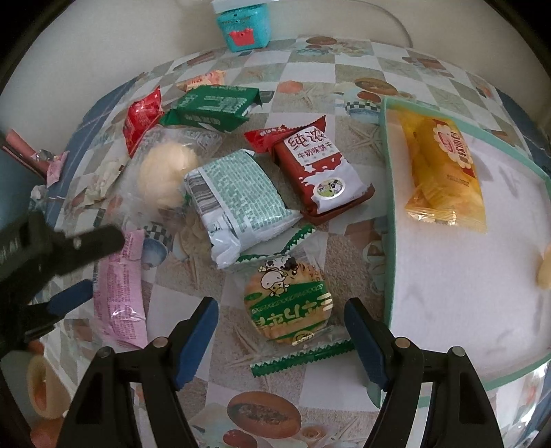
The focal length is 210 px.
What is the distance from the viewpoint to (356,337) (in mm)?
87

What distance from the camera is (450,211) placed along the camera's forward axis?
0.357 feet

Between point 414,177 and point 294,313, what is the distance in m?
0.133

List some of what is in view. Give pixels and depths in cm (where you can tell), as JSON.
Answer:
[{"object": "yellow packet", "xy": [444, 169], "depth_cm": 9.7}, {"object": "round green-labelled rice cracker packet", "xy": [287, 306], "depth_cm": 11.0}, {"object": "teal box", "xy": [242, 24]}, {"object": "dark red biscuit packet", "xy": [320, 172], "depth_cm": 12.9}, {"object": "green-and-white packet", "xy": [238, 200], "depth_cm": 12.4}, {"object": "green packet", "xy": [214, 107], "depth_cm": 13.6}]

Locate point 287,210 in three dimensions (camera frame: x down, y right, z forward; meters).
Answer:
(-0.020, 0.005, 0.130)

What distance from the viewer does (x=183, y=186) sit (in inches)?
5.80

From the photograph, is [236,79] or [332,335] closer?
[332,335]

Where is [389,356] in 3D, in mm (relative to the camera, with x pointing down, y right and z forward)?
(42, 41, 63)

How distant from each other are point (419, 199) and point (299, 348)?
0.409 ft

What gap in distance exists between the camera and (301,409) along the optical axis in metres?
0.111

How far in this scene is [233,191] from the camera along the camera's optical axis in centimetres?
12.7

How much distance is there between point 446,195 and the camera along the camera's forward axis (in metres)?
0.104

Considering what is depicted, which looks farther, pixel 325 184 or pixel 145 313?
pixel 145 313

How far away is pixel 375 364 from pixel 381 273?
0.077m

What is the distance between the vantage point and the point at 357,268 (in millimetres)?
134

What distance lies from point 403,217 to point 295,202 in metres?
0.081

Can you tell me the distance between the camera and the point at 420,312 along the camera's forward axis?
0.115 metres
